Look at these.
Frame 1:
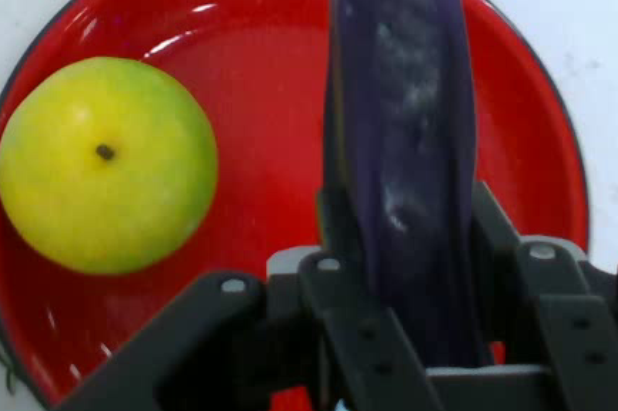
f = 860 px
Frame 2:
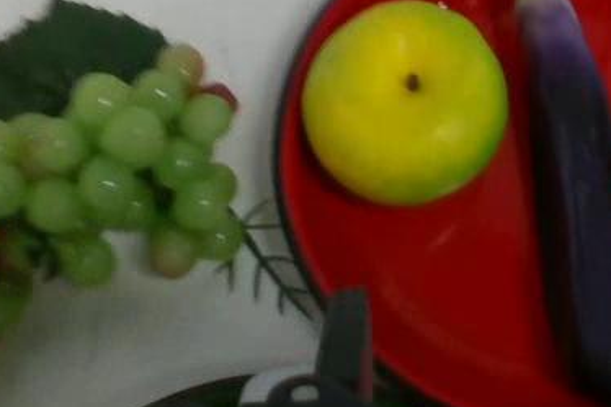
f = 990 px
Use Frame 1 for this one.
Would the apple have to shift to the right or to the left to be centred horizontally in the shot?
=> right
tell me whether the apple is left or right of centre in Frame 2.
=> right
